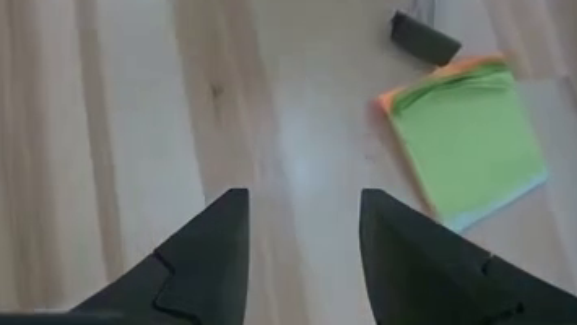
From fingertips to the black binder clip @ column 425, row 23, what's the distance? Answer in a sentence.

From the end effector fingertips to the black binder clip @ column 425, row 23 it is 186 millimeters.

